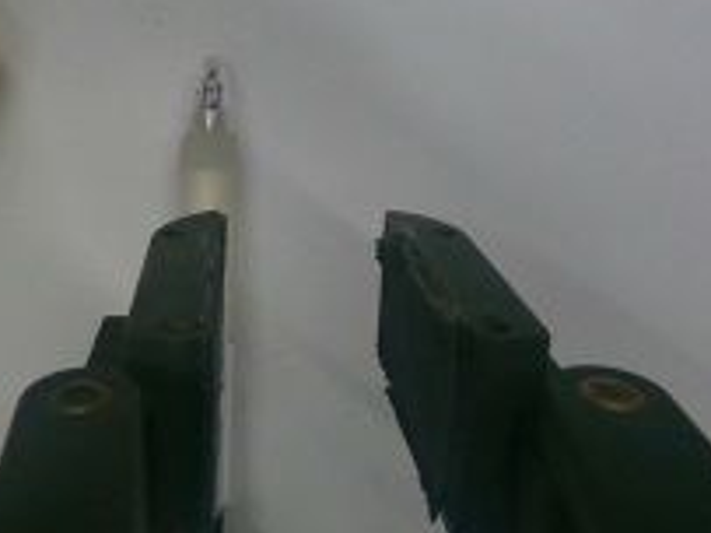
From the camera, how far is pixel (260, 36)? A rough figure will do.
~15 cm.

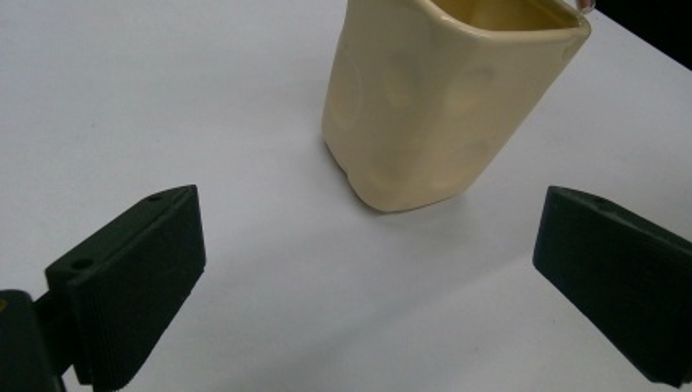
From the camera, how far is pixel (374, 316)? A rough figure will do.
~17 cm.

